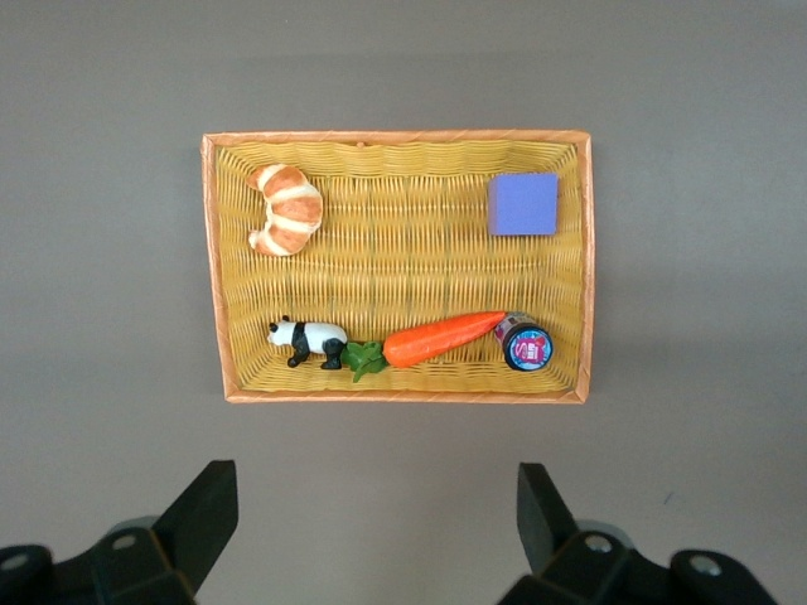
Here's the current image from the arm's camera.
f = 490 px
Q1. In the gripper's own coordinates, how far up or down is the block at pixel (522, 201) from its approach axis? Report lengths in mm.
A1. 141 millimeters up

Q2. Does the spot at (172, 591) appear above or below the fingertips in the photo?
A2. Below

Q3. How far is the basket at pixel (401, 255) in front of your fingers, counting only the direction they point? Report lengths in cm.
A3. 40.8 centimeters

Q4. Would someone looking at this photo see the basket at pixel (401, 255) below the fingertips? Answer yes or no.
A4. No

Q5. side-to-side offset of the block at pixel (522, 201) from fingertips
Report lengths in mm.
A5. 126 millimeters to the right

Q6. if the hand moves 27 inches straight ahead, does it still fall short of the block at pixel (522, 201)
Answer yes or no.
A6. No

